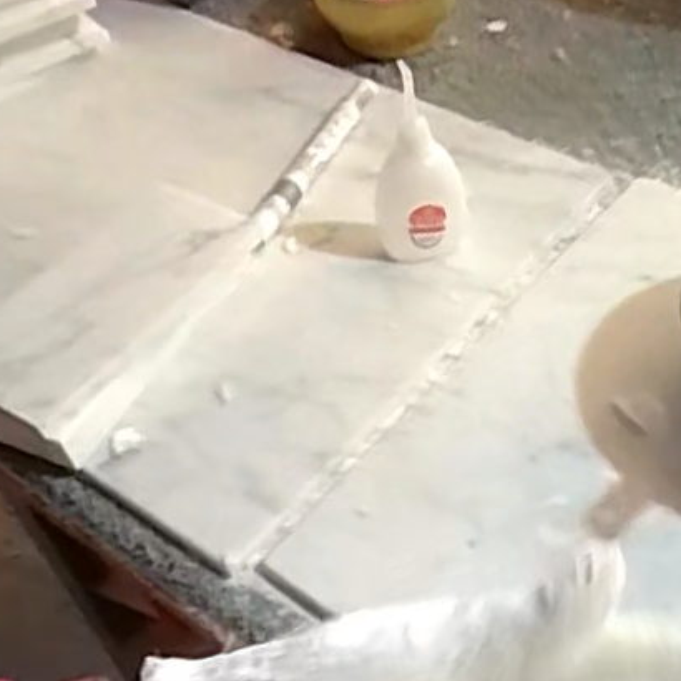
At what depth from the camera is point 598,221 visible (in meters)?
0.548

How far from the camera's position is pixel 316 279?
542 millimetres

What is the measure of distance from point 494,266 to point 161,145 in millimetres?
234

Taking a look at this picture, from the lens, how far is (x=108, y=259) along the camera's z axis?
52.9 centimetres

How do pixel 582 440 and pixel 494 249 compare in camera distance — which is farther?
pixel 494 249

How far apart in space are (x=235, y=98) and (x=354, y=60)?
88 mm

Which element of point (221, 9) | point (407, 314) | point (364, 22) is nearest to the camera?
point (407, 314)

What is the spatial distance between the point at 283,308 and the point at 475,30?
0.900 ft

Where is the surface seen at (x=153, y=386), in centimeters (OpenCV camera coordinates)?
(-8.6, 2.2, 49.3)

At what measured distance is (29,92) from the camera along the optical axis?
0.687 metres

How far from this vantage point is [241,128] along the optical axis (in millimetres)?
641

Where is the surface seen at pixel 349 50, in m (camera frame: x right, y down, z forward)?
(0.007, -0.186, 0.686)

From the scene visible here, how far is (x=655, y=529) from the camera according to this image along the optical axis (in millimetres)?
411

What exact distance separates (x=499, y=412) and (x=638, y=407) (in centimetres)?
6.1

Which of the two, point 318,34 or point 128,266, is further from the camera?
point 318,34

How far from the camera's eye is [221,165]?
62.7 centimetres

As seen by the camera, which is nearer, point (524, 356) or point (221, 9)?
point (524, 356)

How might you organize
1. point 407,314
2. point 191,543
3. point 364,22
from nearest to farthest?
point 191,543 → point 407,314 → point 364,22

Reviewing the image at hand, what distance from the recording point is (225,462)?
1.540 ft

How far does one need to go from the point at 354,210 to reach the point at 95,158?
0.165 metres

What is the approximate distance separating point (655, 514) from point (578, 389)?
0.070 m

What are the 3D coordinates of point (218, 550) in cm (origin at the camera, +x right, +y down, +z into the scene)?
(-5.0, 8.7, 43.4)

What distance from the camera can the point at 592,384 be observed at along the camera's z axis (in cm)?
46.0
